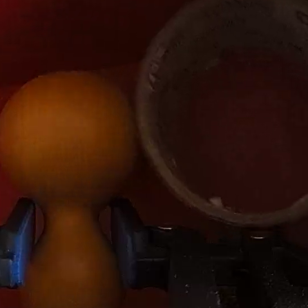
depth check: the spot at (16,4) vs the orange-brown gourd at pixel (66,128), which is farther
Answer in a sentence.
Of the pair the spot at (16,4) and the orange-brown gourd at pixel (66,128), the one farther out is the spot at (16,4).
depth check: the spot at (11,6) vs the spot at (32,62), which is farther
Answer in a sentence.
Of the pair the spot at (11,6) and the spot at (32,62), the one farther out is the spot at (32,62).
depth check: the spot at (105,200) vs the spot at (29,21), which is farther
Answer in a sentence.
Of the pair the spot at (105,200) and the spot at (29,21), the one farther out is the spot at (29,21).
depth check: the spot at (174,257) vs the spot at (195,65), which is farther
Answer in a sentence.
Of the pair the spot at (174,257) and the spot at (195,65), the one farther out is the spot at (195,65).
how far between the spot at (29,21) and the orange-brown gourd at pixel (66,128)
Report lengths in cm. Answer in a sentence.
The real-world distance between the spot at (29,21) and the orange-brown gourd at pixel (66,128) is approximately 6.3 cm.
